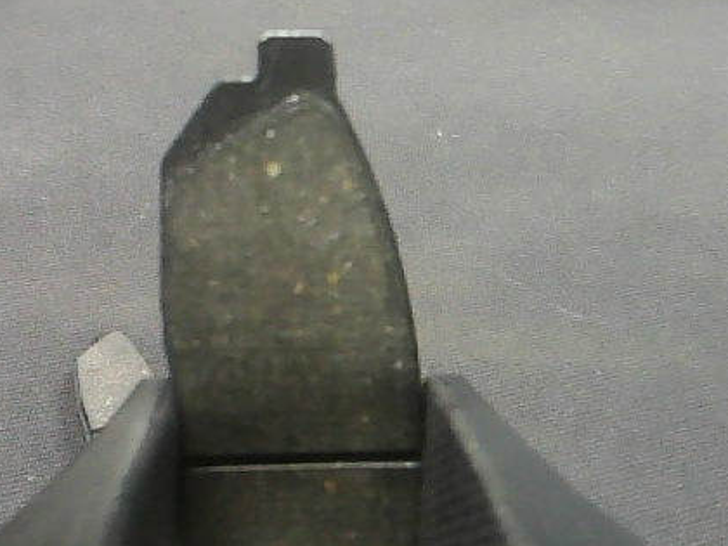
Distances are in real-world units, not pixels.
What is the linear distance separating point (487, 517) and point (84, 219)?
39.8 cm

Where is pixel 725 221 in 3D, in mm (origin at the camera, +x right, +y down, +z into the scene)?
(212, -31, 525)

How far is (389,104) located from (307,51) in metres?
0.446

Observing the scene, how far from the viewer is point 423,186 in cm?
50.8

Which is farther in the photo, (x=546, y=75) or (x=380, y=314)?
(x=546, y=75)

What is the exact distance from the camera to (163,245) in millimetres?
121

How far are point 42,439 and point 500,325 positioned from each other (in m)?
0.225

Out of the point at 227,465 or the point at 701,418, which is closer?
the point at 227,465

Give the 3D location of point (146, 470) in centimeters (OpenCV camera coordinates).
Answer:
(-2.5, 2.3, 10.0)

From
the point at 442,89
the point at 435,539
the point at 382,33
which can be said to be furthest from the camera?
the point at 382,33

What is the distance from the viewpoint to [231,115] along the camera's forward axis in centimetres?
11.9

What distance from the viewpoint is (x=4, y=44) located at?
545 mm

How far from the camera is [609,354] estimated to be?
44.1 cm

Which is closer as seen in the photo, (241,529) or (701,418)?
(241,529)

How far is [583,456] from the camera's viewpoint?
0.399m

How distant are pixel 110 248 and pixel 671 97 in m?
0.400

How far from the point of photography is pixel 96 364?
376 millimetres

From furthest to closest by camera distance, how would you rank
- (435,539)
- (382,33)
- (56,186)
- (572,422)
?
(382,33) → (56,186) → (572,422) → (435,539)

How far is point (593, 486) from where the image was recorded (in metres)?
0.390

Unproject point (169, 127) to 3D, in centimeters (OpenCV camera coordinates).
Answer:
(-11.9, -8.8, 51.0)

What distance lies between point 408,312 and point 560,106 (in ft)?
1.617

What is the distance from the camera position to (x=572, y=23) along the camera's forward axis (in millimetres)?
662

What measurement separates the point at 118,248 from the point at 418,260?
0.522 feet
